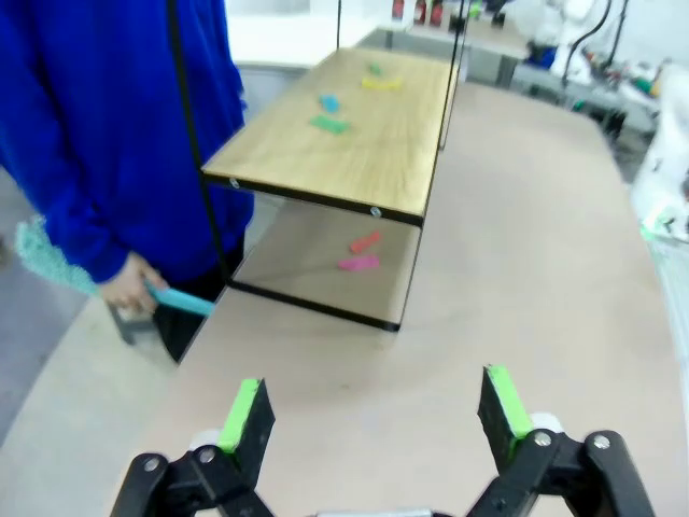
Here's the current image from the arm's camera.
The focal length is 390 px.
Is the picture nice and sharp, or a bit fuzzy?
It's rather blurry and brightly lit, with the background looking washed out.

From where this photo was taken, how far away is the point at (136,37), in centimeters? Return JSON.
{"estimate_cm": 36.7}

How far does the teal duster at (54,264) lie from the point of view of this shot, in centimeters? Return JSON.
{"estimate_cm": 49.3}

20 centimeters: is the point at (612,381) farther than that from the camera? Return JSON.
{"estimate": true}

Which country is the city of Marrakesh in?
Marrakesh is in Morocco.

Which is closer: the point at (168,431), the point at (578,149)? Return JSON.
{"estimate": "point at (168,431)"}

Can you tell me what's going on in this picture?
Two black gripper arms with bright green pads reach over a table holding a two-level wooden shelf with small colourful pieces on it, while someone in a blue top stands beside it holding a fluffy teal duster.

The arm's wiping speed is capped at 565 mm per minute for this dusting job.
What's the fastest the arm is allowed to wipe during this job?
It may wipe at up to 565 mm per minute.

